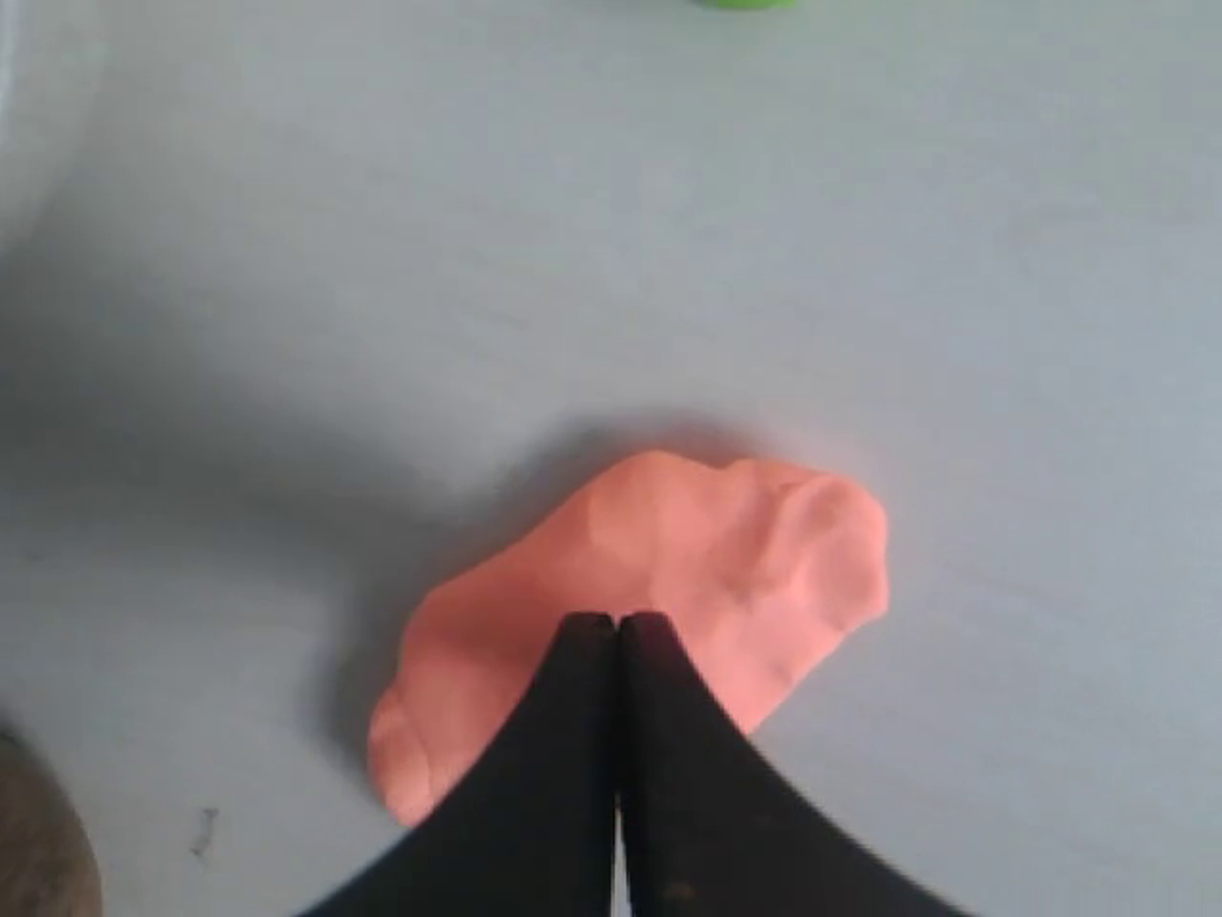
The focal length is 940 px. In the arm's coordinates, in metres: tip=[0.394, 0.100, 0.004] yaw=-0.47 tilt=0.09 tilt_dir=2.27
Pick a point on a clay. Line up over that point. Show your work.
Clay: pixel (757, 553)
Spot straight below the gripper: (629, 596)
Offset right in the image ≈ 0.018 m
Offset up in the image ≈ 0.014 m
Image right, in the arm's axes = (cos(yaw), sin(yaw)) = (cos(-0.47), sin(-0.47)) = (0.892, -0.453)
Image up, in the arm's axes = (-sin(yaw), cos(yaw)) = (0.453, 0.892)
Move = offset right * image right + offset up * image up = 0.018 * (0.892, -0.453) + 0.014 * (0.453, 0.892) = (0.022, 0.004) m
Target = tip + move = (0.394, 0.100) + (0.022, 0.004) = (0.416, 0.104) m
Length of the move = sqrt(0.022^2 + 0.004^2) = 0.022 m
Already lined up (within 0.02 m)? 0.022 >= 0.02, so no
